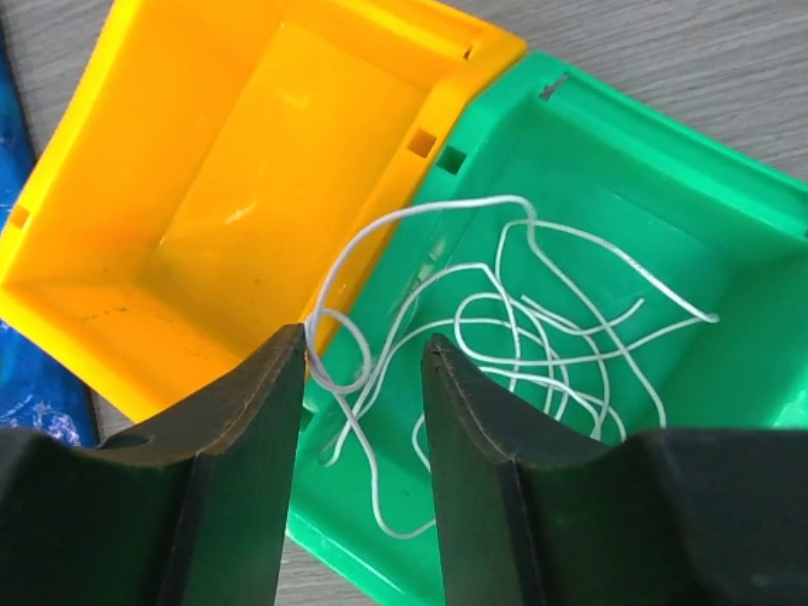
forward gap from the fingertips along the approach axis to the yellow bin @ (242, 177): 0.113 metres
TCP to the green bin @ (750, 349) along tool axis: 0.009 metres
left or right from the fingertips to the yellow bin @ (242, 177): Left
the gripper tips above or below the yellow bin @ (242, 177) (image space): Below
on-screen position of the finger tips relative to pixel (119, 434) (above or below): Above
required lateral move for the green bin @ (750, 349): Right
